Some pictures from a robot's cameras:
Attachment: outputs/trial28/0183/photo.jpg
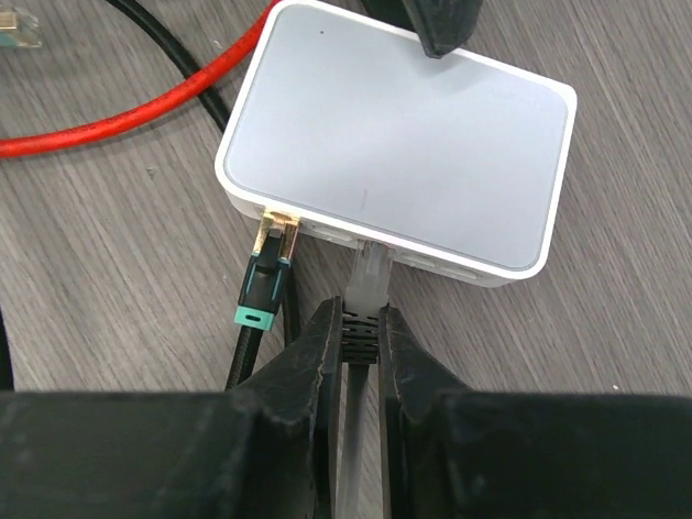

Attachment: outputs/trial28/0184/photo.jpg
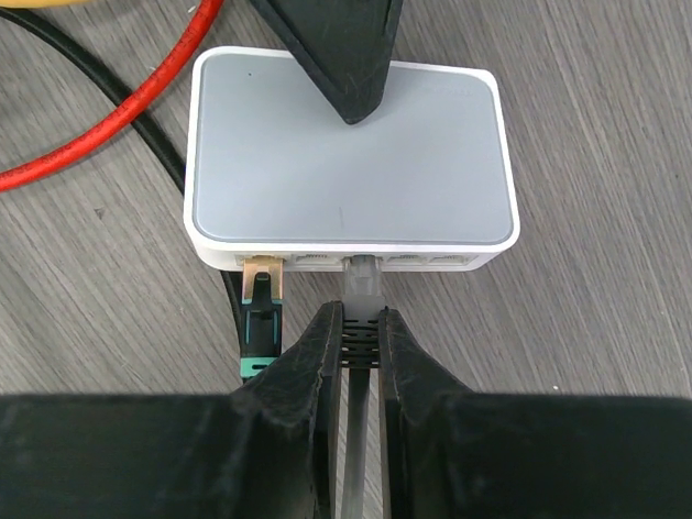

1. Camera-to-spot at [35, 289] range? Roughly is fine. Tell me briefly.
It's roughly 177 mm from the lens.
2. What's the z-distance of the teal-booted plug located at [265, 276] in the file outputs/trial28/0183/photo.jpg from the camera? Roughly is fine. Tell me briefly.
I'd say 140 mm.
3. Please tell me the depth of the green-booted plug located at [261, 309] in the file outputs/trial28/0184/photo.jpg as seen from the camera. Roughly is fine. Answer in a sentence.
The green-booted plug located at [261, 309] in the file outputs/trial28/0184/photo.jpg sits about 140 mm away.
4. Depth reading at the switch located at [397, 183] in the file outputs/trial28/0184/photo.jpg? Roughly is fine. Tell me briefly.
Approximately 147 mm.
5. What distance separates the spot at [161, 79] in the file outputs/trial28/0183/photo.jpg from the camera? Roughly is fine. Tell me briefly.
I'd say 176 mm.
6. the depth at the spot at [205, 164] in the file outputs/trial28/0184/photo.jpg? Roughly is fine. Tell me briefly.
About 140 mm.
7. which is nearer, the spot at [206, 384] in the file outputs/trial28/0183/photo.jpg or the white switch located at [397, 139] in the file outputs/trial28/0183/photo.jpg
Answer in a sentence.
It's the white switch located at [397, 139] in the file outputs/trial28/0183/photo.jpg.
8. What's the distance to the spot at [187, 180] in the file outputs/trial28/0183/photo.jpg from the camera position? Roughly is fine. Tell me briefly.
About 176 mm.
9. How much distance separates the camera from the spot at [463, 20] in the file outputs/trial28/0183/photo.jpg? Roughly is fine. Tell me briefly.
129 mm.
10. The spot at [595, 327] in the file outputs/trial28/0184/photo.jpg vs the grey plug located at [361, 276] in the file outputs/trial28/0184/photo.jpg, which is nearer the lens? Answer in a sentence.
The grey plug located at [361, 276] in the file outputs/trial28/0184/photo.jpg is in front.
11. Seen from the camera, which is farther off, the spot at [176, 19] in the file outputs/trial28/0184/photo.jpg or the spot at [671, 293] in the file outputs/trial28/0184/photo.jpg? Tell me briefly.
That's the spot at [671, 293] in the file outputs/trial28/0184/photo.jpg.
